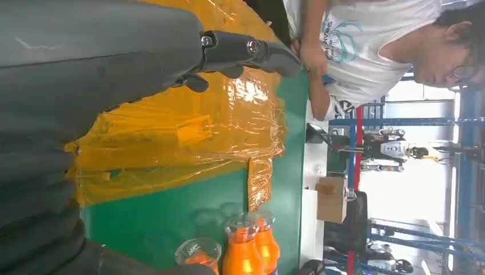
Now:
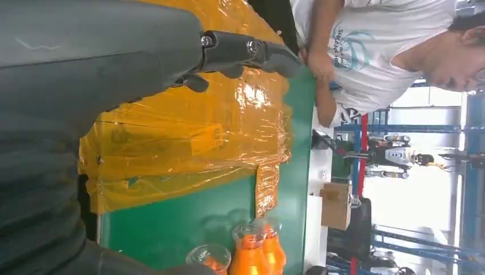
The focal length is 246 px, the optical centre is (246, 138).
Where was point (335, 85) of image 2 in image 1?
[328, 78]
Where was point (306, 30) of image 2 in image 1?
[297, 19]
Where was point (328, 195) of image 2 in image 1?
[323, 189]
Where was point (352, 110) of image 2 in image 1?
[345, 102]
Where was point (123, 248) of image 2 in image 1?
[106, 242]
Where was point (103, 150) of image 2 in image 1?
[81, 140]
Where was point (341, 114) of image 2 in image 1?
[334, 107]
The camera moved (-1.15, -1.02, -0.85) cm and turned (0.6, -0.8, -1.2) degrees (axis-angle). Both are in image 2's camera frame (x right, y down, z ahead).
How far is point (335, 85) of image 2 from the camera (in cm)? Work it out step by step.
Match in image 1: (328, 78)
Lens distortion: small
Without the rotation = (328, 78) rotated by (-0.6, 0.8, 1.2) degrees = (333, 82)
Parallax in y = 82 − 85 = -3 px, too small to triangulate
Estimated depth ≈ 91.5 cm
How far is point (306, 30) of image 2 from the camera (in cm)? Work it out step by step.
Match in image 1: (297, 19)
Lens distortion: small
Without the rotation = (297, 19) rotated by (-0.6, 0.8, 1.2) degrees = (303, 23)
Parallax in y = 23 − 30 = -7 px, too small to triangulate
Estimated depth ≈ 84.7 cm
